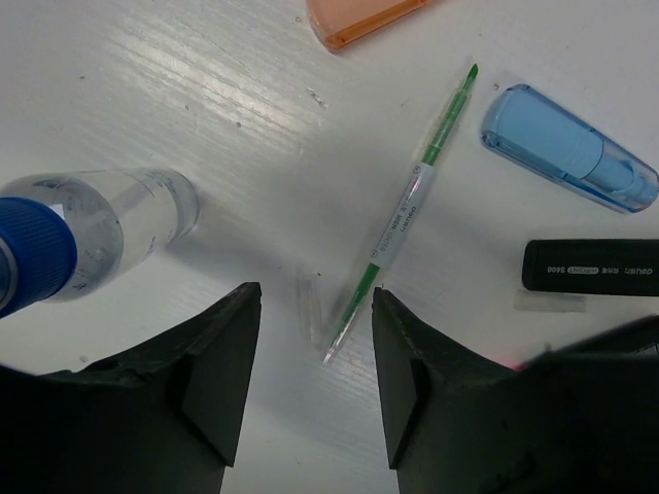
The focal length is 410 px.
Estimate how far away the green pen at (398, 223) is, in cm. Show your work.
True span ≈ 14.7 cm
Edge pixels: (327, 362), (478, 69)
Apparent span = √((478 − 327)² + (362 − 69)²) = 330 px
Distance from the camera = focal length × true span ÷ apparent span = 410 × 14.7 ÷ 330 = 18.3 cm
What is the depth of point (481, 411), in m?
0.05
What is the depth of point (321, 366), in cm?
19.4
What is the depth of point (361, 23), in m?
0.15
